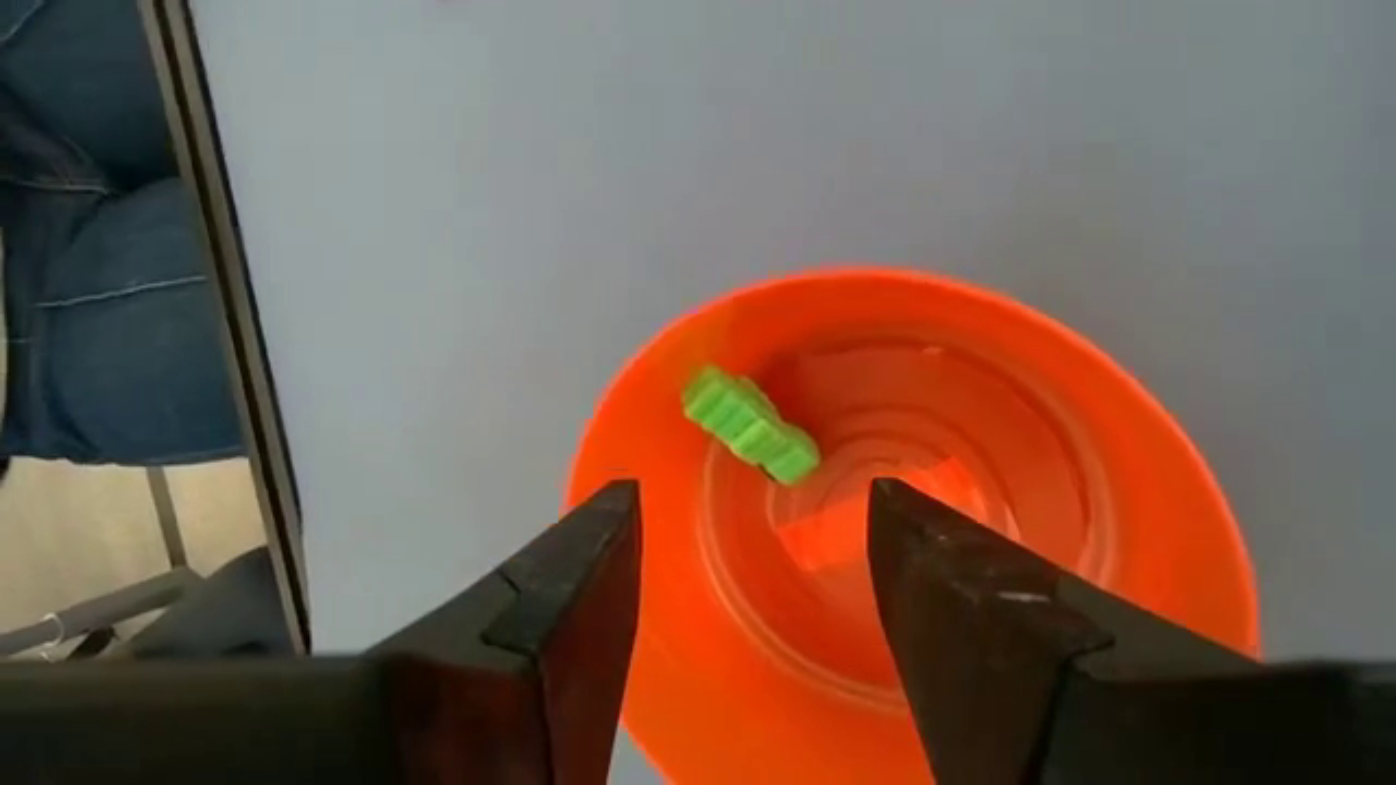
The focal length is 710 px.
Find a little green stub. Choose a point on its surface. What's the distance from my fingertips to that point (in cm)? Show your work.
Where the fingertips would meet: pixel (762, 510), depth: about 10.9 cm
Little green stub: pixel (729, 406), depth: about 14.6 cm
Forward = object depth - fingertip depth = 14.6 - 10.9 = 3.7 cm
Right of the fingertips: about -0.3 cm
Down from the fingertips: about -1.5 cm
Straight-line distance = sqrt(forward^2 + right^2 + down^2) = sqrt(3.7^2 + (-0.3)^2 + (-1.5)^2) = 4.0 cm
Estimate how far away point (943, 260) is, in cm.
14.7
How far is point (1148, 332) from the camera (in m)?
0.134
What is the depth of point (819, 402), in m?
0.160
